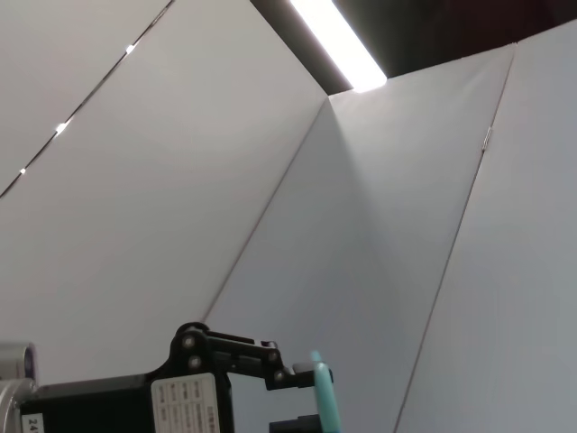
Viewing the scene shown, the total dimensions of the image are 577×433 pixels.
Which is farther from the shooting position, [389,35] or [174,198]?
[389,35]

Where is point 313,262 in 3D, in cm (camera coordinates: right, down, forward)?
(3.1, 7.5, 90.7)

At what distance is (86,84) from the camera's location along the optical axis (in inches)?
35.27

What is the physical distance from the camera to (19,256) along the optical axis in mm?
806

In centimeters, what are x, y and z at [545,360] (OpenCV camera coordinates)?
(24.9, 14.1, 54.7)

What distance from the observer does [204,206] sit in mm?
1023

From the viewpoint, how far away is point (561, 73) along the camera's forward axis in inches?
31.80

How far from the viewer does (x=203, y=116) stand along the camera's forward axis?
3.412 feet

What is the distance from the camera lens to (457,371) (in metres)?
0.605

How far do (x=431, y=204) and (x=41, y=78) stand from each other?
0.624 meters

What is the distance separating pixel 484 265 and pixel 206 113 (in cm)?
60.6

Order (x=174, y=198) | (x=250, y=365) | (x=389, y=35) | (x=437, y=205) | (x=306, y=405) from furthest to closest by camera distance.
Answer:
(x=389, y=35) > (x=174, y=198) > (x=437, y=205) > (x=306, y=405) > (x=250, y=365)

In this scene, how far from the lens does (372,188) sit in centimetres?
93.1

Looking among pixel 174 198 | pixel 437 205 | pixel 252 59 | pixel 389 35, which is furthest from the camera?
pixel 389 35

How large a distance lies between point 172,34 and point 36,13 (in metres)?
0.238

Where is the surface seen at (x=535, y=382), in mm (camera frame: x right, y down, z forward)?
(236, 161, 539)

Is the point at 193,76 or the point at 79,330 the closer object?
the point at 79,330

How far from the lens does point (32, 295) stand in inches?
31.99

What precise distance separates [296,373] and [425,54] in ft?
10.623

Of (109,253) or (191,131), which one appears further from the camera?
(191,131)

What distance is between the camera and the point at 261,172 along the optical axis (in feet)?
3.681

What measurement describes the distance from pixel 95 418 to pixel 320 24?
3.217m

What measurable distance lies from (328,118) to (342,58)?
219.4cm
